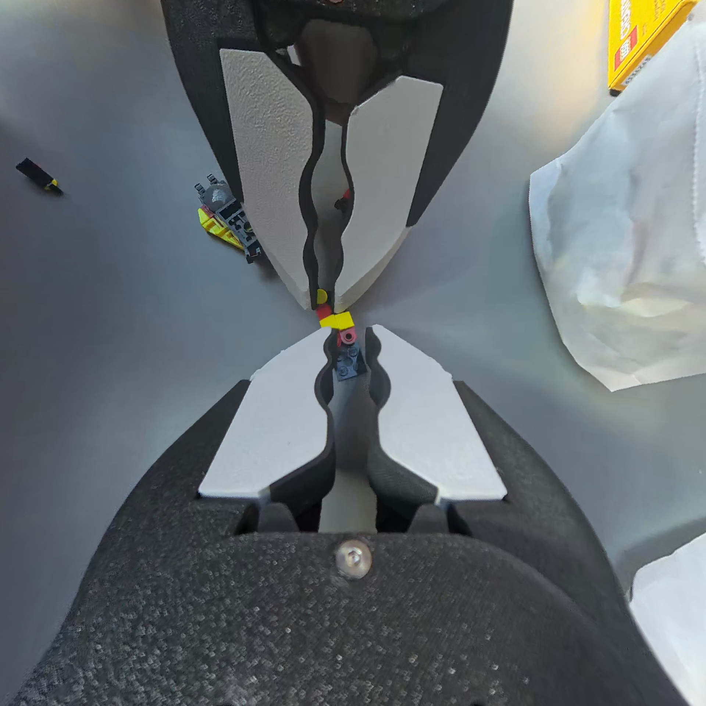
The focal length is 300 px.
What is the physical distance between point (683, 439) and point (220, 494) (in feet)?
0.74

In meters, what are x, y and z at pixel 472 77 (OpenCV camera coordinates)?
(0.034, -0.078, 0.084)

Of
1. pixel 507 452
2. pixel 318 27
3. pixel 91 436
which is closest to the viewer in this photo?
pixel 507 452

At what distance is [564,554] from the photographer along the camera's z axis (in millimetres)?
54

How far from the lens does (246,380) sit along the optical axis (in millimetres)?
94

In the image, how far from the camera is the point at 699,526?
0.15 metres

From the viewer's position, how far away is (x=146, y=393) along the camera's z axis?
0.15m

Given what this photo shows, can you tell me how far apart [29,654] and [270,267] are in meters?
0.20

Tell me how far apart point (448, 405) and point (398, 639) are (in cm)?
5.5

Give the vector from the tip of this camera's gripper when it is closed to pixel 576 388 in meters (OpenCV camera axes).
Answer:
(0.122, 0.030, 0.018)

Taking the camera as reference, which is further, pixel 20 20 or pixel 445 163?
pixel 20 20

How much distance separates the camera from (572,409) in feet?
0.52

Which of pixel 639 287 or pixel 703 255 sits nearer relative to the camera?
pixel 703 255

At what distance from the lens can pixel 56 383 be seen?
0.481ft

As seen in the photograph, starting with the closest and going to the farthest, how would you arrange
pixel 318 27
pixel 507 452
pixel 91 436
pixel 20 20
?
pixel 507 452
pixel 318 27
pixel 91 436
pixel 20 20

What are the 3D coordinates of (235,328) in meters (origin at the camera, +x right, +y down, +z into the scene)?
(-0.062, -0.013, 0.157)

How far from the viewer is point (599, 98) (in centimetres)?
19.5

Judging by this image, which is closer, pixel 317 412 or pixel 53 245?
pixel 317 412

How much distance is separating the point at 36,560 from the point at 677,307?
0.29 meters

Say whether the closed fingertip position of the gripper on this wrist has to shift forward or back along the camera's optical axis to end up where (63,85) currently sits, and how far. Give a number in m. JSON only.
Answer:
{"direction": "forward", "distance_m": 0.032}

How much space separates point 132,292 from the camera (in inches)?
6.17

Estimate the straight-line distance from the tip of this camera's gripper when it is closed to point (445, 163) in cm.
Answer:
7.6

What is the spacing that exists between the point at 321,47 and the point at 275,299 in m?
0.10

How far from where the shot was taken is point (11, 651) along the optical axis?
0.13 meters

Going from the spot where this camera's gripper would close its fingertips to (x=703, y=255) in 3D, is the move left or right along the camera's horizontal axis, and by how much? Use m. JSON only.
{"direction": "right", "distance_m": 0.109}

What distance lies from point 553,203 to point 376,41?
130mm

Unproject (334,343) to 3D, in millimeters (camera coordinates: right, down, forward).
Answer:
(-8, -4, 122)
